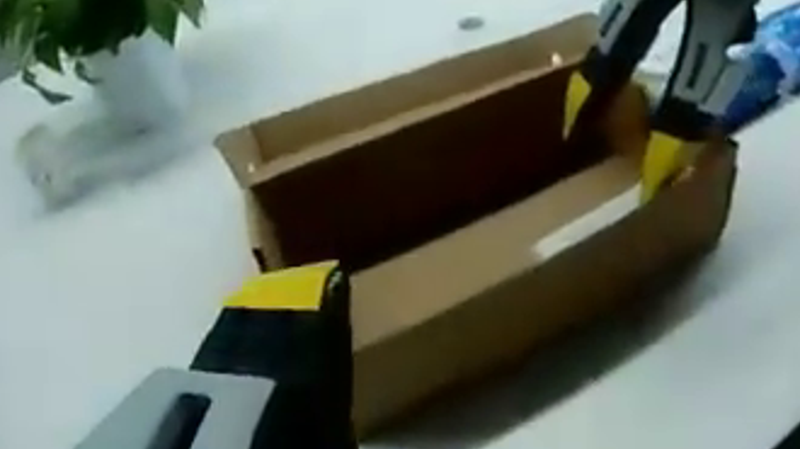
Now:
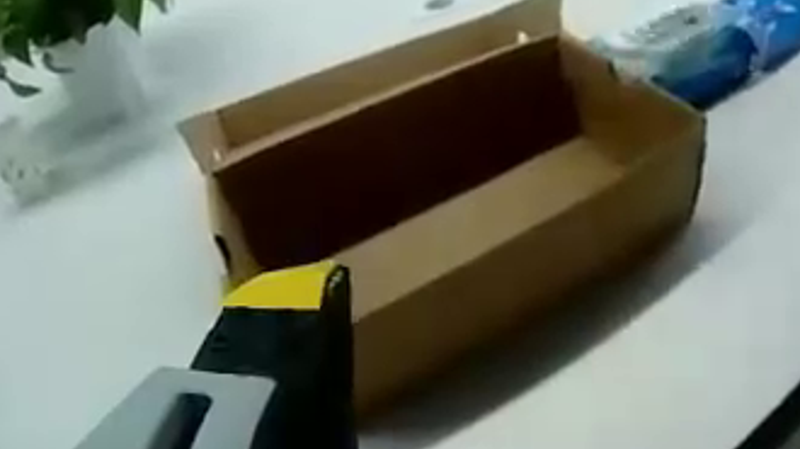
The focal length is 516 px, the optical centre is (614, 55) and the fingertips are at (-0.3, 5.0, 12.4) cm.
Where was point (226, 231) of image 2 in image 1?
[264, 244]
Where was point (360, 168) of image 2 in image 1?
[396, 185]
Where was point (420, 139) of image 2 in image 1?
[457, 158]
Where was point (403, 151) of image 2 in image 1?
[440, 169]
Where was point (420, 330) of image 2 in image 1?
[447, 345]
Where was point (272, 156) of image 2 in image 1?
[309, 171]
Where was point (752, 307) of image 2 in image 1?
[777, 327]
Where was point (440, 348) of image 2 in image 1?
[468, 362]
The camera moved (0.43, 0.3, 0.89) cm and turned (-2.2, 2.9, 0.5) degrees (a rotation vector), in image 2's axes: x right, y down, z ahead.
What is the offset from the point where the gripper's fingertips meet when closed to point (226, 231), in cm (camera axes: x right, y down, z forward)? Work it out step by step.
Same point in image 1: (264, 244)
Lens distortion: too large to triangulate
Estimated depth ≈ 22.1 cm
Right of the camera ≈ -22.3 cm
Down from the camera ≈ 10.2 cm
Offset = (right, down, depth) - fingertips = (-22.3, 10.2, 22.1) - (-0.3, 5.0, 12.4) = (-22.0, 5.2, 9.7) cm
Between the fingers? no
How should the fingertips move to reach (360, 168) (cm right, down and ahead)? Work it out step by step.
Same point in image 1: (396, 185)
Lens distortion: too large to triangulate
Estimated depth ≈ 32.0 cm
Right of the camera ≈ -17.6 cm
Down from the camera ≈ 7.9 cm
Offset = (right, down, depth) - fingertips = (-17.6, 7.9, 32.0) - (-0.3, 5.0, 12.4) = (-17.3, 2.9, 19.6) cm
Between the fingers? no
